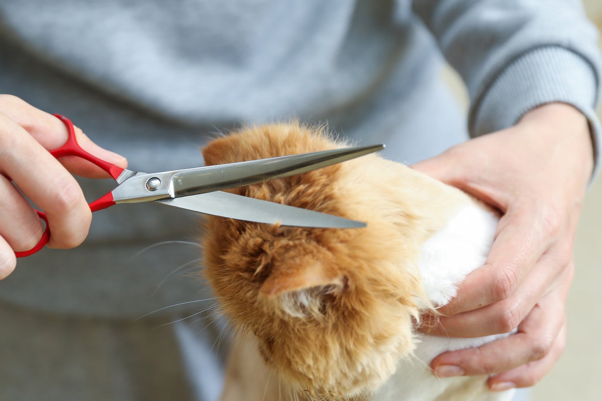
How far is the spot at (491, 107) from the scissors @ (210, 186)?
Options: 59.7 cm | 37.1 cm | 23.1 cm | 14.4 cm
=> 23.1 cm
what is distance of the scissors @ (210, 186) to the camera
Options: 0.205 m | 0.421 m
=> 0.421 m
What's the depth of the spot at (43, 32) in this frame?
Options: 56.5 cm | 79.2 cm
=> 56.5 cm
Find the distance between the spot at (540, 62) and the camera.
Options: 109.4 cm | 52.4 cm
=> 52.4 cm
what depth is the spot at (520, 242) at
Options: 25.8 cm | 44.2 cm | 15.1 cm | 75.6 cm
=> 44.2 cm
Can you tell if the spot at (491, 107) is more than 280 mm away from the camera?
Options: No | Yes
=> Yes
